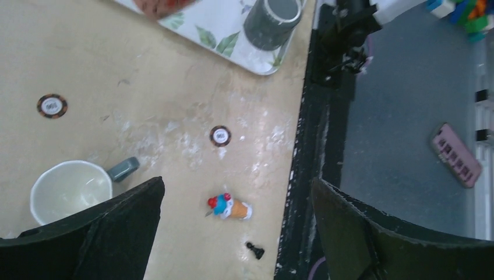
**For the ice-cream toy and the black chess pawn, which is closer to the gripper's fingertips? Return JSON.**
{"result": "ice-cream toy"}

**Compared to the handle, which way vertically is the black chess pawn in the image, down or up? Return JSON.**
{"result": "down"}

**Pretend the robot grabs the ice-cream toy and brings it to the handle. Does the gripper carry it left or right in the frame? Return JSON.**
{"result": "left"}

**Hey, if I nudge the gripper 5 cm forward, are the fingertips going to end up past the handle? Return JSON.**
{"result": false}

